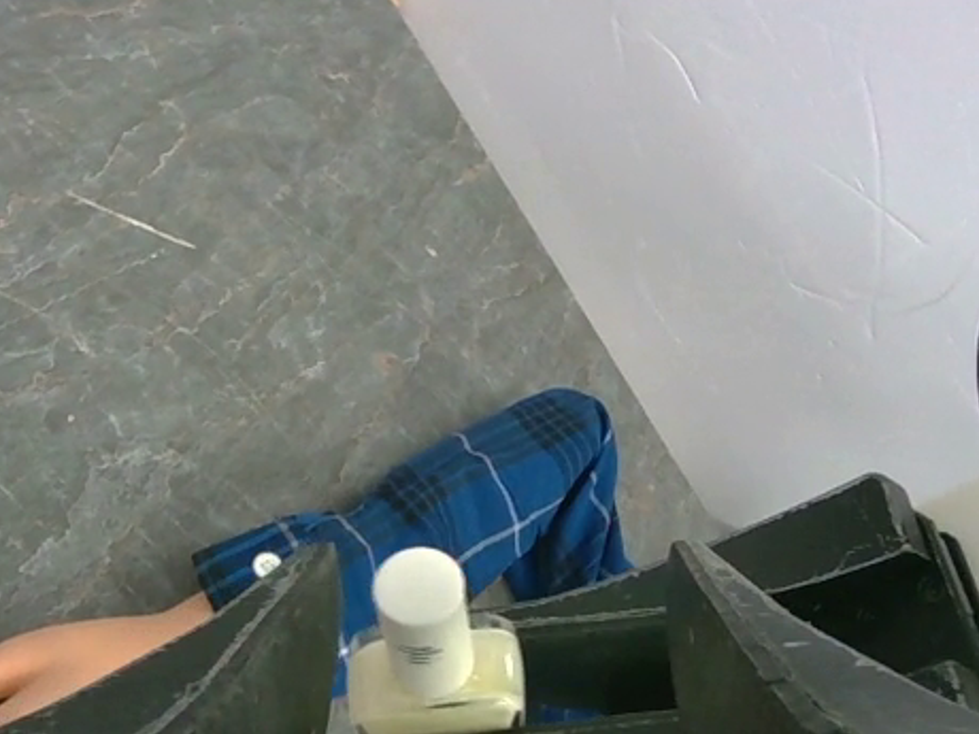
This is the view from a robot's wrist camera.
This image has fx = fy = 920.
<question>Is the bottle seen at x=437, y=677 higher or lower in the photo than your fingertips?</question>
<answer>Lower</answer>
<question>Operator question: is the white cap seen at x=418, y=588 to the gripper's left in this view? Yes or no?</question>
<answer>Yes</answer>
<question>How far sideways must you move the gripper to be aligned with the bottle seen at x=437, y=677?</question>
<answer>1.3 centimeters to the left</answer>
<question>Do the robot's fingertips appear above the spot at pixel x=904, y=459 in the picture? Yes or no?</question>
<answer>No</answer>
